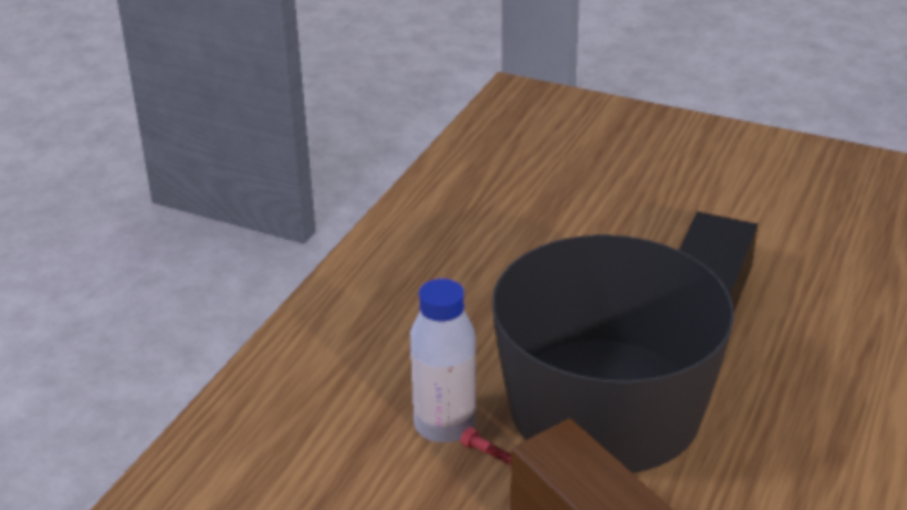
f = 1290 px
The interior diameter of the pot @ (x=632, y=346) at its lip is 159 millimetres.
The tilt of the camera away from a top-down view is 54 deg.
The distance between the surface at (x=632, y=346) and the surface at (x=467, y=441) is 162 millimetres.
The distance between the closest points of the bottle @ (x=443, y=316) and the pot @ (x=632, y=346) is 14 millimetres.
